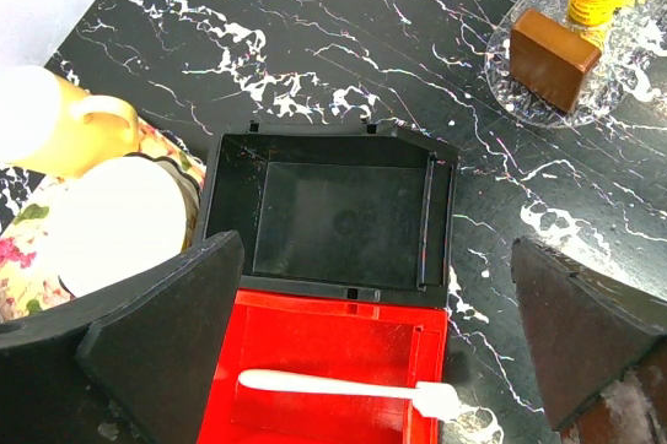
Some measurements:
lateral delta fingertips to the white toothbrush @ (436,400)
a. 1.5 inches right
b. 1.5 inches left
a

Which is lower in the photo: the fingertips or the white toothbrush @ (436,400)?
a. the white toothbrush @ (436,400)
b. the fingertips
a

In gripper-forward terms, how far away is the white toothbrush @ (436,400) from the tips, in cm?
1.1 centimetres

